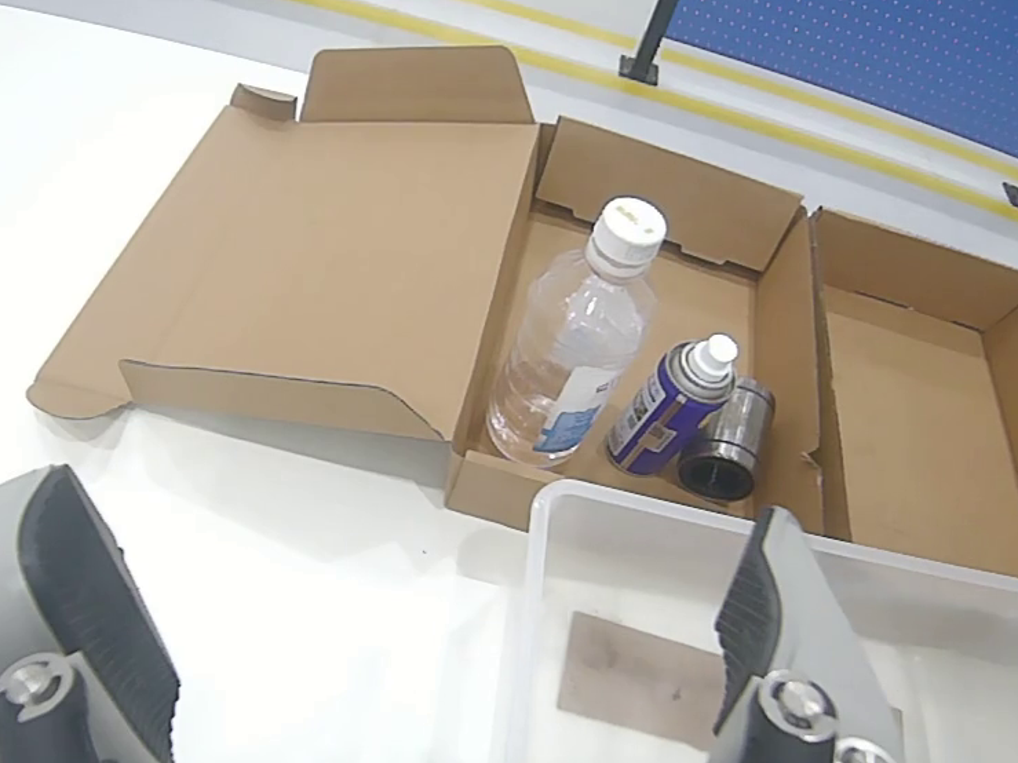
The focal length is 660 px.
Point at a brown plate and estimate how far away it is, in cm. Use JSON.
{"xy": [642, 670], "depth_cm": 38.2}
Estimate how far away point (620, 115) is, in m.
2.100
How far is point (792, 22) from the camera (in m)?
2.004
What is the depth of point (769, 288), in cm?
52.6
